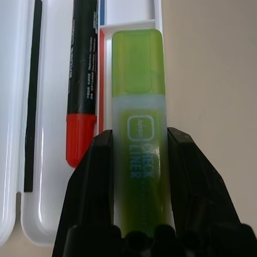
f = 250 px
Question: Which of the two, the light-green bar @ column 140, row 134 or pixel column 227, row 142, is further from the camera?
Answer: pixel column 227, row 142

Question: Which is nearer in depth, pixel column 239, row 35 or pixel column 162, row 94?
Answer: pixel column 162, row 94

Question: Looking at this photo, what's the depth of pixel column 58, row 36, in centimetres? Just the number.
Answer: 17.5

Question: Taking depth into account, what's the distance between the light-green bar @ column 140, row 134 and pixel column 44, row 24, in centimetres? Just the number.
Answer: 12.6

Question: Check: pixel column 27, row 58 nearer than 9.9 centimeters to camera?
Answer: No

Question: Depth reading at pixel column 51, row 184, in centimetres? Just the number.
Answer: 15.5

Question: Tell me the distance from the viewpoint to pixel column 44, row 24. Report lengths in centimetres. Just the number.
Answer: 17.8

